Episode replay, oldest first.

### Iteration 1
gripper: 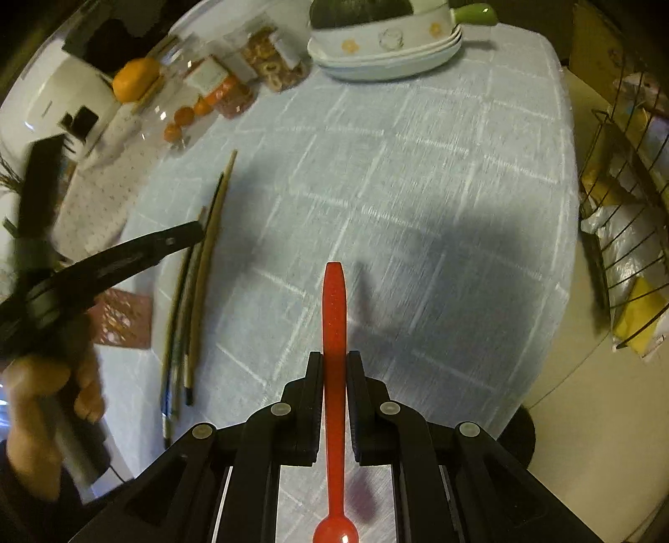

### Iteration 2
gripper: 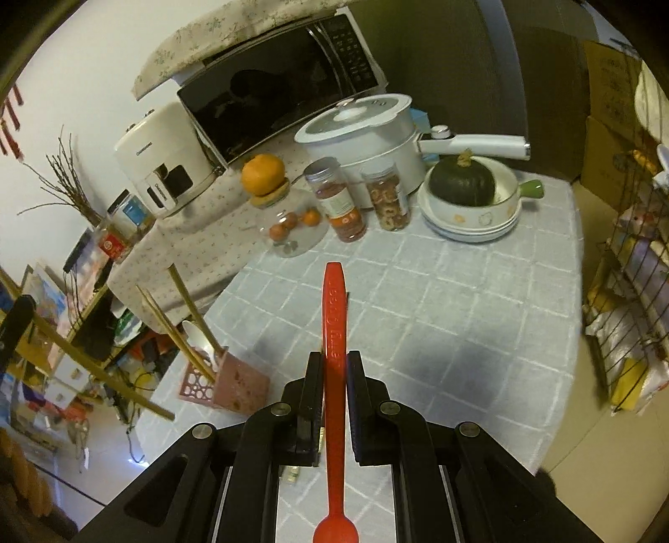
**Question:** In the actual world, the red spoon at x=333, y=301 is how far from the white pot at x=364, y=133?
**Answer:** 33.5 cm.

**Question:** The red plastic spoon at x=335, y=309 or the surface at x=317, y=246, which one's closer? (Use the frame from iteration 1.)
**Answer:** The red plastic spoon at x=335, y=309.

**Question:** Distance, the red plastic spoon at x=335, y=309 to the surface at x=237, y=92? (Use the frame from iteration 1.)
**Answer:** 32.1 cm.

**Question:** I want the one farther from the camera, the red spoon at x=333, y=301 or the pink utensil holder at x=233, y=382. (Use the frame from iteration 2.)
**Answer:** The pink utensil holder.

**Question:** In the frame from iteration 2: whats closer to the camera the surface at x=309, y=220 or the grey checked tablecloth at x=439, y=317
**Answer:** The grey checked tablecloth at x=439, y=317.

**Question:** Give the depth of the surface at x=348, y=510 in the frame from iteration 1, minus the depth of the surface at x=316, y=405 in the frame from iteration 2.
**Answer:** 5.0 cm.

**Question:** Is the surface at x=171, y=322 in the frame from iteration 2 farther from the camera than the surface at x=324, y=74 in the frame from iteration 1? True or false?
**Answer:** True.

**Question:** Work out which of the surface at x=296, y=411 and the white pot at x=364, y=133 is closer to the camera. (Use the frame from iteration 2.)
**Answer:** The surface at x=296, y=411.

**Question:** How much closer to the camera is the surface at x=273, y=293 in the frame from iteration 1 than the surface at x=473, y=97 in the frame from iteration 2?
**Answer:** 25.2 cm.

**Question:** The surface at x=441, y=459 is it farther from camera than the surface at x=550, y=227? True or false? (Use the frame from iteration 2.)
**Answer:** False.

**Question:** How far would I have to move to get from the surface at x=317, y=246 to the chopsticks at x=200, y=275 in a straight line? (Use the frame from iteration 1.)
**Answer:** 12.3 cm.

